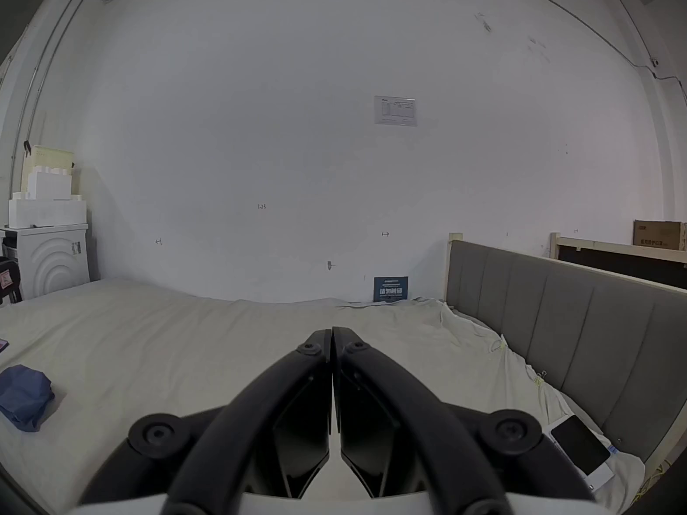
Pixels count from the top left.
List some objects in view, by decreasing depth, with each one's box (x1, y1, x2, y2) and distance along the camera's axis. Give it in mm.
- dark blue sign: [373, 277, 408, 302], 1220 mm
- white paper notice: [374, 96, 416, 126], 1190 mm

